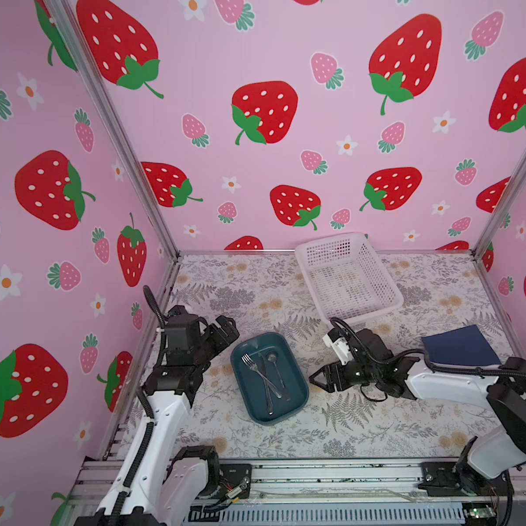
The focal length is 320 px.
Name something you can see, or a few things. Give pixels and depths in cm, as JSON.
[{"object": "white perforated plastic basket", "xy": [348, 283], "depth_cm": 113.8}]
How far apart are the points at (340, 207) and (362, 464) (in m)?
0.80
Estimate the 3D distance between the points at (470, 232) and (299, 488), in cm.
103.7
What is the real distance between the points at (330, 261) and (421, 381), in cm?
66.2
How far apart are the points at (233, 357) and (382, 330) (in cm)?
46.5
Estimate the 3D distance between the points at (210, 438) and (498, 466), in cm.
64.8
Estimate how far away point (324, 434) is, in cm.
82.5
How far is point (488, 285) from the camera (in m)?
1.21
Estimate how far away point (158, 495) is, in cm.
43.6
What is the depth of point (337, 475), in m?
0.77
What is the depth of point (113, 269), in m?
0.94
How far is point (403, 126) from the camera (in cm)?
91.9
